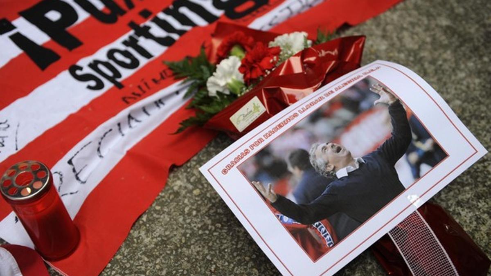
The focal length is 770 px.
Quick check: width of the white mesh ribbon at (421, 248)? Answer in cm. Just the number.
4.5
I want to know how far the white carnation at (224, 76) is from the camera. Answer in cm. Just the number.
101.4
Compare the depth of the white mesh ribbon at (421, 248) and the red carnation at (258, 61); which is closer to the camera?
white mesh ribbon
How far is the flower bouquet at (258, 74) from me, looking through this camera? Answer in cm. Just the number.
100.0
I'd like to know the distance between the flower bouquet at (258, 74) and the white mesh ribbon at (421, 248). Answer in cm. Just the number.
30.6
